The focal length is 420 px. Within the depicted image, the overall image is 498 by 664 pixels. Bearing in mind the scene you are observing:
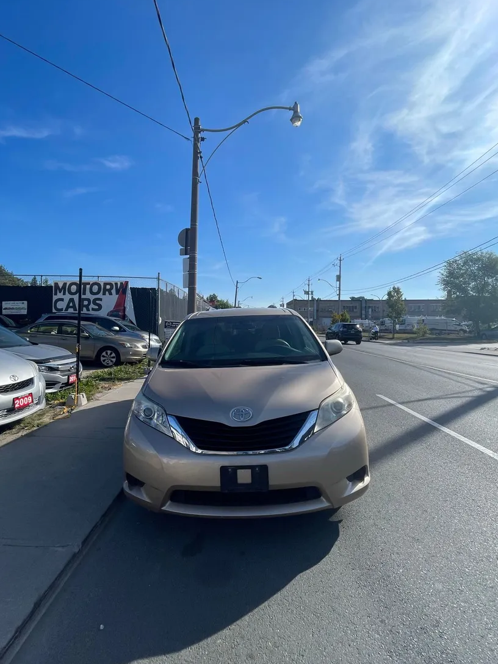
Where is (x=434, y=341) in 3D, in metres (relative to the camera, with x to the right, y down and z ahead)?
(18.29, 0.94, 41.78)

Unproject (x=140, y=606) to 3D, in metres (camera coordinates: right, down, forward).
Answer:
(-0.62, 1.56, 2.37)

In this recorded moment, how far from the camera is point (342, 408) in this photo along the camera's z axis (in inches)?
120

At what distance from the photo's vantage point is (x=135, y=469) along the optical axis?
112 inches

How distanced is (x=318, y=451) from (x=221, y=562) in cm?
98

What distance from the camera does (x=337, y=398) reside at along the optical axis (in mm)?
3093

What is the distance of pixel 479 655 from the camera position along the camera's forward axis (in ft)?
6.71

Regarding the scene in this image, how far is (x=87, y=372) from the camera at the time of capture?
1095cm

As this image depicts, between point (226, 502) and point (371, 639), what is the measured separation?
104 centimetres

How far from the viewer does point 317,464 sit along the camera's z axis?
268 centimetres

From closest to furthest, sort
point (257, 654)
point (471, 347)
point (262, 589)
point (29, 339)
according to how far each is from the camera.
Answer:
point (257, 654) < point (262, 589) < point (29, 339) < point (471, 347)

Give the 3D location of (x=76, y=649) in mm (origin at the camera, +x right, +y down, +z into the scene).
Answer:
(-859, 1581, 2075)

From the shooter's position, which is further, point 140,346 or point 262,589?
point 140,346

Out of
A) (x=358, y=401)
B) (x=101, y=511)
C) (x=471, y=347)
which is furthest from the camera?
(x=471, y=347)

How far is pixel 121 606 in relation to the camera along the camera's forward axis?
7.79 ft

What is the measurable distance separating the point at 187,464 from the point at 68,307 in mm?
21280

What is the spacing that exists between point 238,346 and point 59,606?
247 centimetres

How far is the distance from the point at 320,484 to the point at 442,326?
63.5 metres

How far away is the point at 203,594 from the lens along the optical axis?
8.13 ft

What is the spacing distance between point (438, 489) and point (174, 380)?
264cm

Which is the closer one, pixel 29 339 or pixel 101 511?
pixel 101 511

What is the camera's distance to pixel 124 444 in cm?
298

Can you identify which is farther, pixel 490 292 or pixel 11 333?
pixel 490 292
